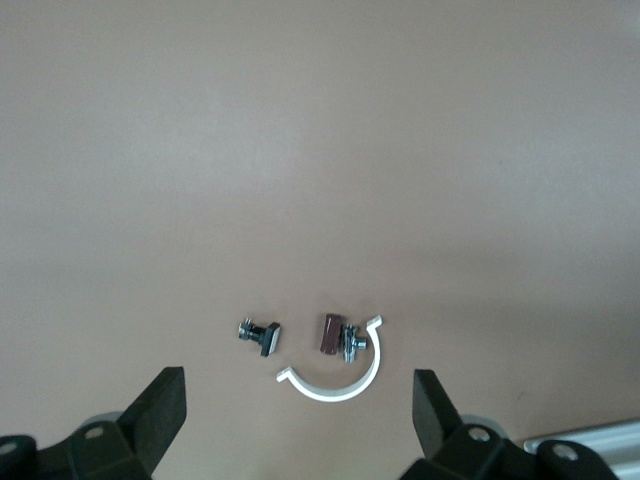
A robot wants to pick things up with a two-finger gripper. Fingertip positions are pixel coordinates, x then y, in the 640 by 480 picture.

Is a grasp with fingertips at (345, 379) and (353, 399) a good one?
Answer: Yes

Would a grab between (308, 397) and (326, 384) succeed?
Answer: Yes

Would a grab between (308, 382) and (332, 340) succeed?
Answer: No

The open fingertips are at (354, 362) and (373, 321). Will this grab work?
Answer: No

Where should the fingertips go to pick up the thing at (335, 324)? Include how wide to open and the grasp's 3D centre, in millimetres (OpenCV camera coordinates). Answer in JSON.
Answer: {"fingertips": [[320, 323], [365, 352]], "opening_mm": 90, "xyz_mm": [33, 154, 636]}

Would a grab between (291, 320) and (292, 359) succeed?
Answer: No

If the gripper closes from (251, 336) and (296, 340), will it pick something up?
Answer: No

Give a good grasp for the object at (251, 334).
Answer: [[259, 318], [264, 360]]

